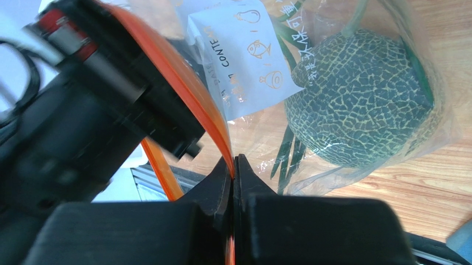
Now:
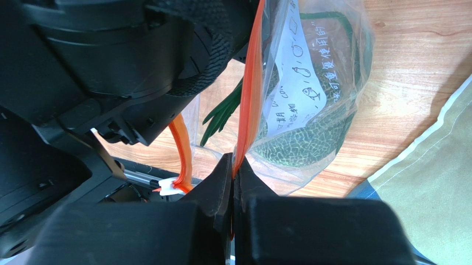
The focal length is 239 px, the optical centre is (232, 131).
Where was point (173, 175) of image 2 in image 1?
hidden
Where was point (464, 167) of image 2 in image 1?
out of view
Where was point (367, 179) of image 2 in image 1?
out of view
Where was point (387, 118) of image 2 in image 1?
out of view
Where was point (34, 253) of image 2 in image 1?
on the gripper
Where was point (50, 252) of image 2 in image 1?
on the gripper
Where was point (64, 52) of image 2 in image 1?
moved
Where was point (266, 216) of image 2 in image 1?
on the gripper
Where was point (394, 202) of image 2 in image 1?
out of view
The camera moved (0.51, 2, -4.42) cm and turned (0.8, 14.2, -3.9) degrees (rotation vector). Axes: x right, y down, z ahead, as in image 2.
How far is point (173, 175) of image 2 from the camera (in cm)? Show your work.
In image 1: hidden, so can't triangulate
Estimated depth ≈ 49.5 cm
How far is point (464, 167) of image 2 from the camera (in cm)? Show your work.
In image 1: out of view, so can't triangulate
Estimated depth ≈ 21.1 cm
